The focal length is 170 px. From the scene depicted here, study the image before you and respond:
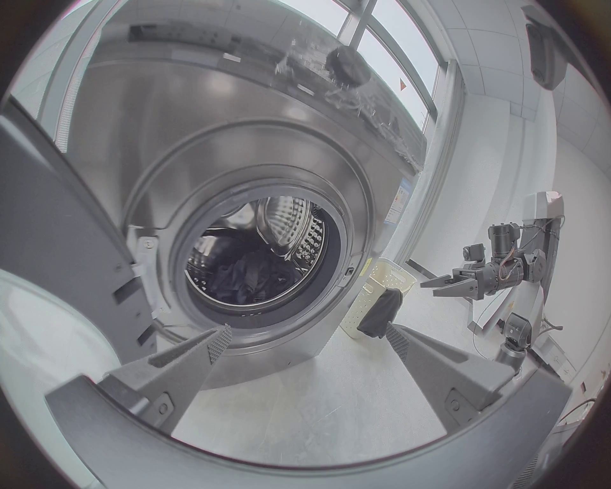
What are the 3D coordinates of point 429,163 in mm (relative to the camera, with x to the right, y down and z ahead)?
(1358, -890, 1435)

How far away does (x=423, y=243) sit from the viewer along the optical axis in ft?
6.781

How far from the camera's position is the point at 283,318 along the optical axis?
0.369 meters

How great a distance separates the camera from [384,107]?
19.9 centimetres

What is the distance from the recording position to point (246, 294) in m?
0.408

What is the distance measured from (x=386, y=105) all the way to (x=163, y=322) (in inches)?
20.19

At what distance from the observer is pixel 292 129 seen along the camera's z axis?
169 millimetres

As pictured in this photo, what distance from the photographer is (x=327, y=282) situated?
0.373 m

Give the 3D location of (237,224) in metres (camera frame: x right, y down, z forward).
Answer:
(-0.207, -0.061, 0.485)

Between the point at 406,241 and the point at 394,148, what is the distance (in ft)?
6.140

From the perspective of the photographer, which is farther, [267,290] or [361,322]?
[361,322]

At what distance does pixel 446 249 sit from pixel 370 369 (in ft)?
6.754

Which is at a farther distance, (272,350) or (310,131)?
(272,350)

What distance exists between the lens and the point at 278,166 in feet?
0.626

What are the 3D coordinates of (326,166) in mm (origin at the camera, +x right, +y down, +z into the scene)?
(31, -112, 222)

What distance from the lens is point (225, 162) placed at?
15.8cm

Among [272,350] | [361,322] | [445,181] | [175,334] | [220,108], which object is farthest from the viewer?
[445,181]

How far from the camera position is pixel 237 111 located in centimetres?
13.1

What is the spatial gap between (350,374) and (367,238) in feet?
1.992

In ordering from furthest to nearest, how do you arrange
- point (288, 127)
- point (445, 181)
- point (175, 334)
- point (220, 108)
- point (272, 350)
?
point (445, 181), point (272, 350), point (175, 334), point (288, 127), point (220, 108)

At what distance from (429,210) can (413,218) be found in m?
0.462

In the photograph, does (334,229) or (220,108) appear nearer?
(220,108)

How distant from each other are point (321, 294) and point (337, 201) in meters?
0.221
